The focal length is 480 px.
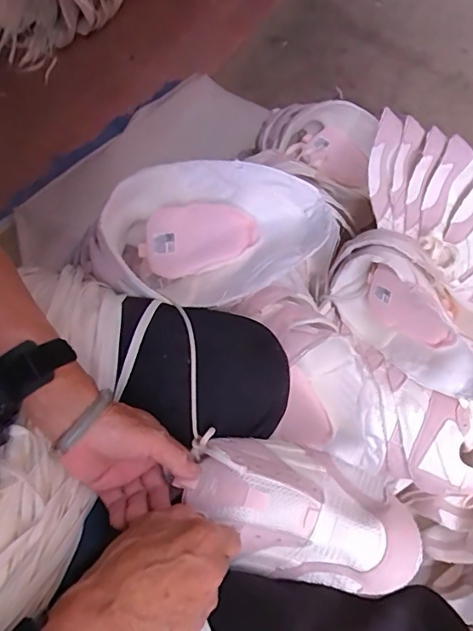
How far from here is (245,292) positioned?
1.529 ft

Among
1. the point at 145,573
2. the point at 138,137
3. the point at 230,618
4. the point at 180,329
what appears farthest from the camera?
the point at 138,137

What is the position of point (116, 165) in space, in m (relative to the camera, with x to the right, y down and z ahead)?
(-0.257, -0.323, 1.036)

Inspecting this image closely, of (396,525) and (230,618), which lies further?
(396,525)

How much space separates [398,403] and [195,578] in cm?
35.9

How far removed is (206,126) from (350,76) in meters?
0.419

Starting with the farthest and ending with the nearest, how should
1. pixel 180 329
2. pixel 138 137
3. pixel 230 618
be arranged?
pixel 138 137, pixel 180 329, pixel 230 618

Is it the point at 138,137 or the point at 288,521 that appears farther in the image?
the point at 138,137

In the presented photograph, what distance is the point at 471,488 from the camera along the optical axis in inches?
22.44

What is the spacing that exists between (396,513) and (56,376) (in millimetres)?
295

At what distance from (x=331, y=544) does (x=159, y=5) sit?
159.5 centimetres

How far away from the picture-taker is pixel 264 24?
1.423 metres

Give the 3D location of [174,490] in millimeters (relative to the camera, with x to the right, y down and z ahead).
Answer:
(-54, 153, 422)

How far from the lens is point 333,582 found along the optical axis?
41.4 cm

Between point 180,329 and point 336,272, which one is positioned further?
point 336,272

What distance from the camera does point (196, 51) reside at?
1396mm

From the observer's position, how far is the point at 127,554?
315 millimetres

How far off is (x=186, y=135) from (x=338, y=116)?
0.399 m

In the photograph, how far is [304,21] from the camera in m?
1.414

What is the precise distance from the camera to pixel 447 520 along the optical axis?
660 millimetres

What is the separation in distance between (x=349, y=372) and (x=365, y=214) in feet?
0.865

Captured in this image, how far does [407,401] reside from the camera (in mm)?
589

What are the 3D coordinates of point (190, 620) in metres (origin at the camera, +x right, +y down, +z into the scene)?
(-0.030, 0.204, 0.322)
